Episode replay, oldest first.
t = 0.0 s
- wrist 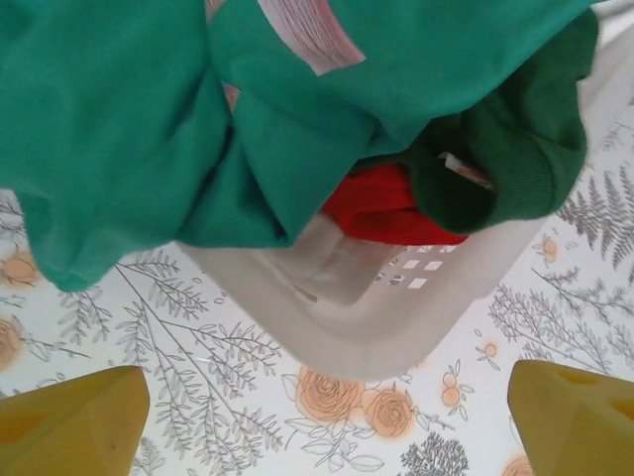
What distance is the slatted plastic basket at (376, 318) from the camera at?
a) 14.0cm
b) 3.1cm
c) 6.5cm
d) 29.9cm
a
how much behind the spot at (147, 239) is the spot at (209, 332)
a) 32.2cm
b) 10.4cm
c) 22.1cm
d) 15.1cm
b
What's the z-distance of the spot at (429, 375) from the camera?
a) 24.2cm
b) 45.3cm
a
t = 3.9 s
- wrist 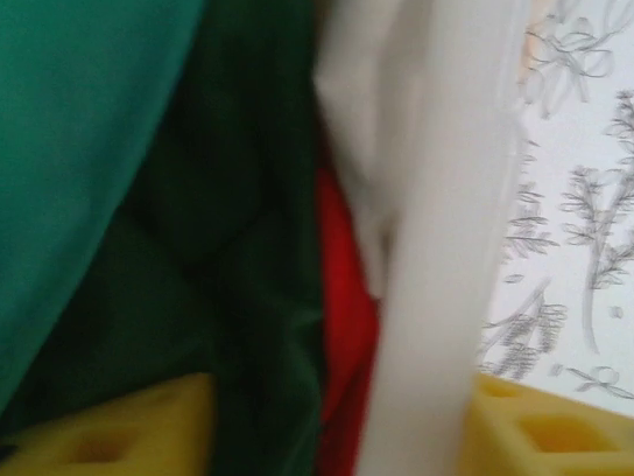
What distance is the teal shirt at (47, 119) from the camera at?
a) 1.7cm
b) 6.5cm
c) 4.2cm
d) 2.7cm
b
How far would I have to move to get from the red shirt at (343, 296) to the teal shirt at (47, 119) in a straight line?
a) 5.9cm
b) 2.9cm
a
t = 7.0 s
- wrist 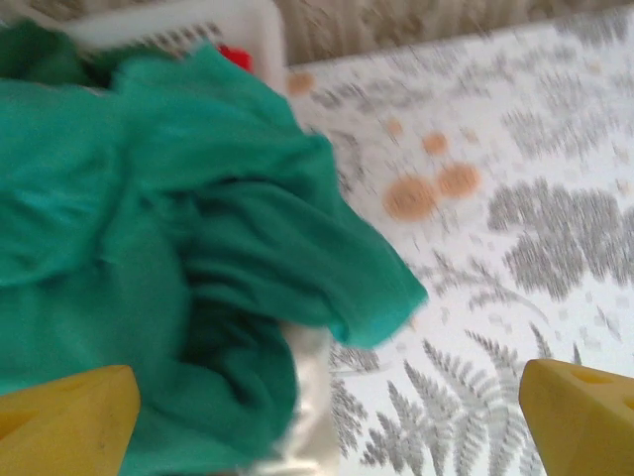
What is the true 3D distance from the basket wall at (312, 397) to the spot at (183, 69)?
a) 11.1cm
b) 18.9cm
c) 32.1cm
b
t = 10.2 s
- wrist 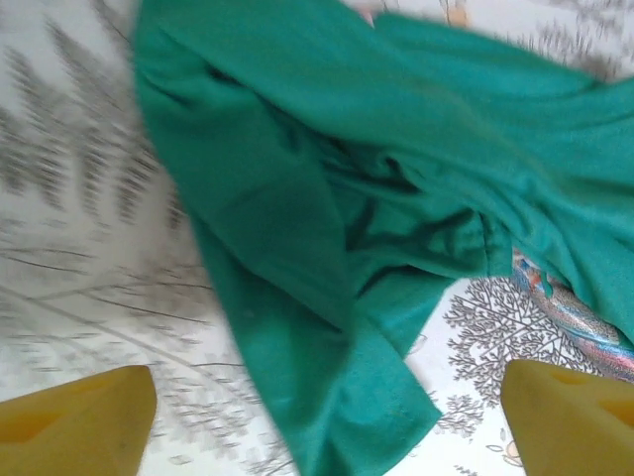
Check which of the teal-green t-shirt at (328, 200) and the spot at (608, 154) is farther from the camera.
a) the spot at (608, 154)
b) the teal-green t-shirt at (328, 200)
a
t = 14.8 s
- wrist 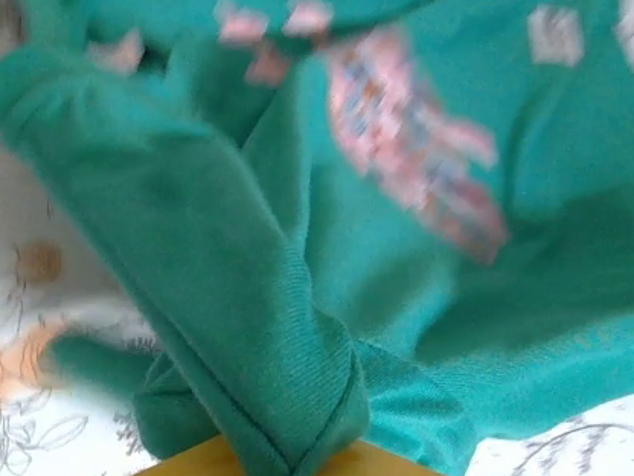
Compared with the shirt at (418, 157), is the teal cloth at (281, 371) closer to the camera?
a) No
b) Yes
b
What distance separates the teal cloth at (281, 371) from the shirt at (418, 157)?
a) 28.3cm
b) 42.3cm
a
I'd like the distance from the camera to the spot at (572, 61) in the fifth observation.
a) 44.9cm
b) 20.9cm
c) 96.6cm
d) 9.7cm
a
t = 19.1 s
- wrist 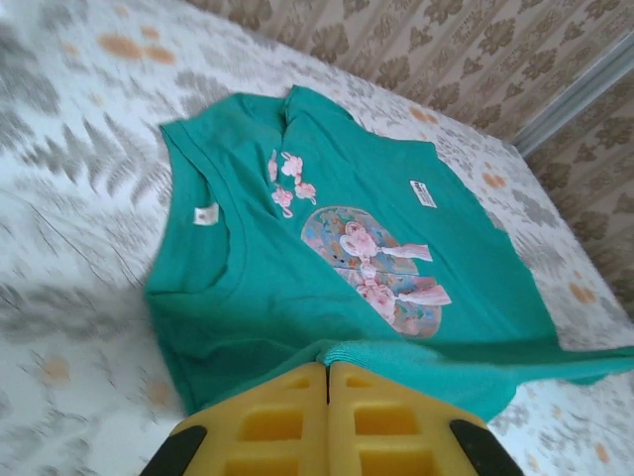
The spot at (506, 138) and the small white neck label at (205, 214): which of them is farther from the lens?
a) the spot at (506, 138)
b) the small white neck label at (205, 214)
a
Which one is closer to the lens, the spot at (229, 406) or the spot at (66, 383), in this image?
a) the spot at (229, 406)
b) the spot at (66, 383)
a
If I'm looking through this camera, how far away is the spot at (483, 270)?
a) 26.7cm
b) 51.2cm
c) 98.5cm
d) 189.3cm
b
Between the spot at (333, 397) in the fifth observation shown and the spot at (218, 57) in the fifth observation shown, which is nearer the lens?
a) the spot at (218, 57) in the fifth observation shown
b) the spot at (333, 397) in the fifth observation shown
b
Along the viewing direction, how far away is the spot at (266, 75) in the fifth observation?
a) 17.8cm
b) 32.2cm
b
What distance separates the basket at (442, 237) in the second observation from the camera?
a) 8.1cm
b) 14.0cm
a
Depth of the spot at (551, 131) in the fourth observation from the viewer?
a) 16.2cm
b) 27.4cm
a
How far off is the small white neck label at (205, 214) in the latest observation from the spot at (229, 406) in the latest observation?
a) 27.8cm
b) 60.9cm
a
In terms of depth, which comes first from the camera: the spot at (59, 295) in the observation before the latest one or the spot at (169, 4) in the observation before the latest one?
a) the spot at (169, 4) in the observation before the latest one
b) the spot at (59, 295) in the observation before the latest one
b
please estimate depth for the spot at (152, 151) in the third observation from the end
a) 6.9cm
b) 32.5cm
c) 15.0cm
c
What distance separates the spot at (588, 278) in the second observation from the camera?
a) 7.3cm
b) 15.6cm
b
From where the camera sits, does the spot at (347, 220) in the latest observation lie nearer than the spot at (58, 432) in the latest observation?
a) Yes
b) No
b
